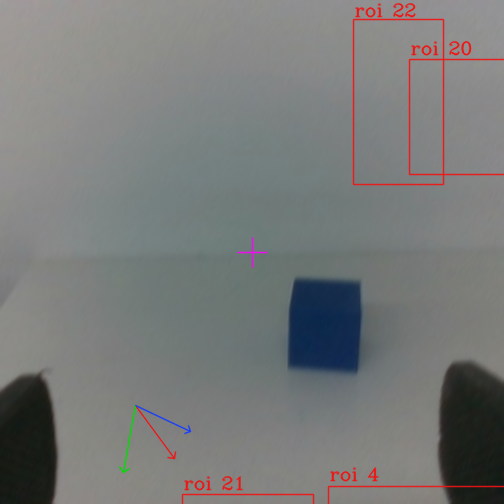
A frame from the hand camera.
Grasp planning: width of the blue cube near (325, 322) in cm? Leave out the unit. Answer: 5.1
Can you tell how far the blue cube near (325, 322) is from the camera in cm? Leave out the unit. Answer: 44.8
